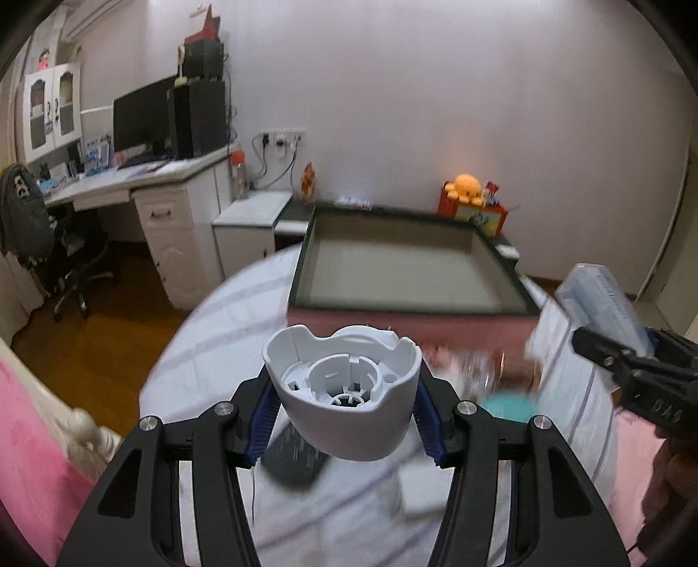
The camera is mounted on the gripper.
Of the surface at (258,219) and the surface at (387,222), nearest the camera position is the surface at (387,222).
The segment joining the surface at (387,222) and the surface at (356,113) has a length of 100.6 cm.
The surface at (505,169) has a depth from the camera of 119.6 cm.
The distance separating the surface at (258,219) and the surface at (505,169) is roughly 134.0 cm.
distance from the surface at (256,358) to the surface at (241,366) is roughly 1.7 cm
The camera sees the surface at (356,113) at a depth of 111.4 cm.
